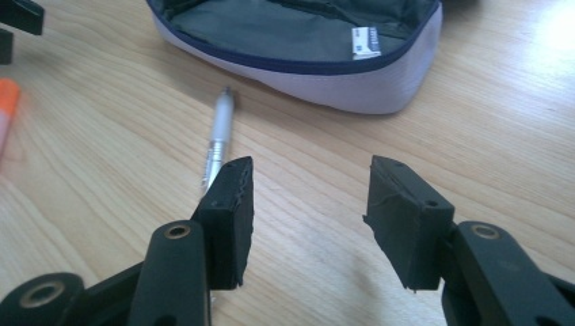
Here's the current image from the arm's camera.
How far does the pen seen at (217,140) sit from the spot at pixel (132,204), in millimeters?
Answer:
Straight line: 57 millimetres.
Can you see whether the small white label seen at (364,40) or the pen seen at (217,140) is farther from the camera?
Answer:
Looks like the small white label.
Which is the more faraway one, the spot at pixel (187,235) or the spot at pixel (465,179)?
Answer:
Probably the spot at pixel (465,179).
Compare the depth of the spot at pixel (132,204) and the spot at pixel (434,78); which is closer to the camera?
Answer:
The closer one is the spot at pixel (132,204).
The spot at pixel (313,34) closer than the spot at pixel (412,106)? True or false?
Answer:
false
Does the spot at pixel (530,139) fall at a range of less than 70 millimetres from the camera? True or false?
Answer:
false
